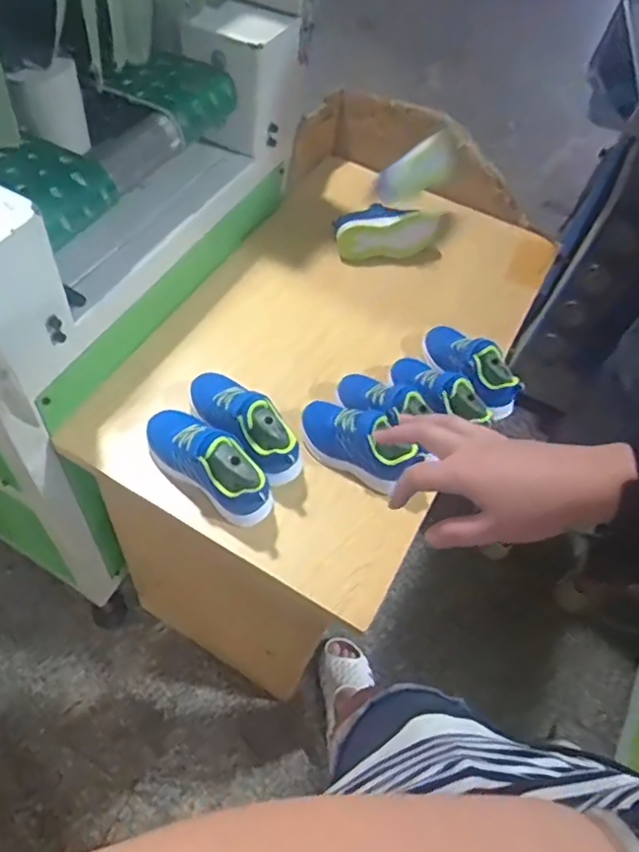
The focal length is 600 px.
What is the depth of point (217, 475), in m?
0.70
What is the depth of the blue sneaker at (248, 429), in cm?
77.3
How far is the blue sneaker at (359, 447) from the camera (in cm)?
77.1
